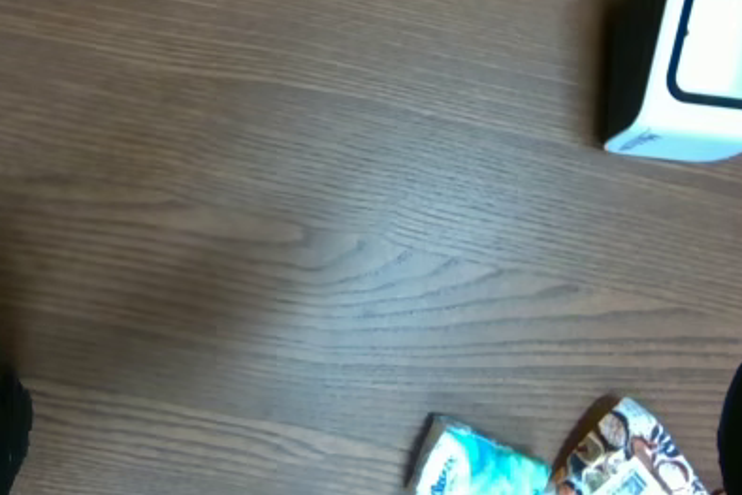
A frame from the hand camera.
Check whether the teal packet sits less than 0.14 m away from the jaw tips. Write 1 for yes and 0 for no.

0

